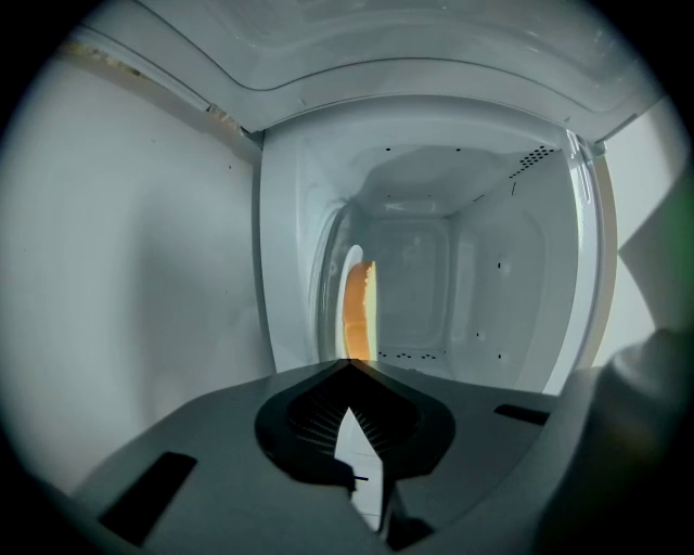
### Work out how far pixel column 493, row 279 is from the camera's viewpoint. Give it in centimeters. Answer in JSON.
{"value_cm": 18.0}

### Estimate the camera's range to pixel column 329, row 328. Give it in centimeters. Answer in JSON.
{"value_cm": 11.9}

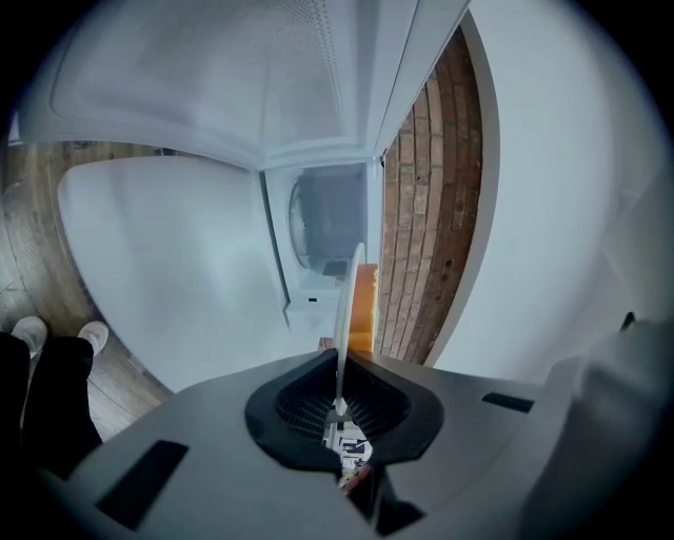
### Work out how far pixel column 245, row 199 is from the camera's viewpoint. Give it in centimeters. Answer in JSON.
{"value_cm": 26.2}

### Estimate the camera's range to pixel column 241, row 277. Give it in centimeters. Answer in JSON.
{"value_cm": 25.5}

